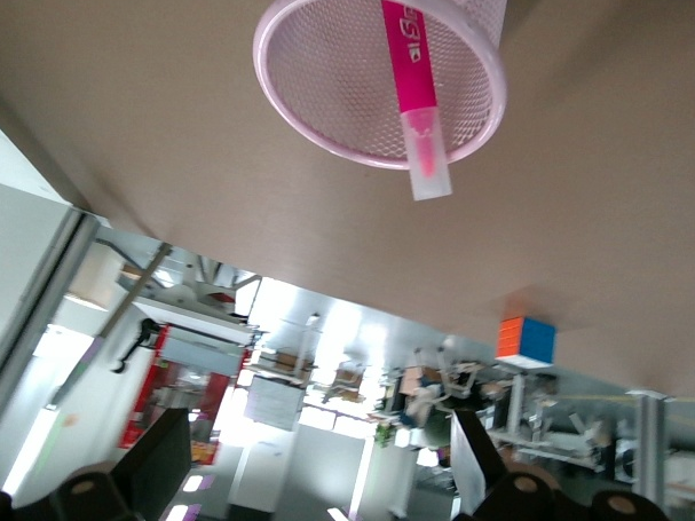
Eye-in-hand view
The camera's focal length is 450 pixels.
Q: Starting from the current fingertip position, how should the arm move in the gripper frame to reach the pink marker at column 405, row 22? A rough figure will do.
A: 30 mm right, 145 mm up and 8 mm forward.
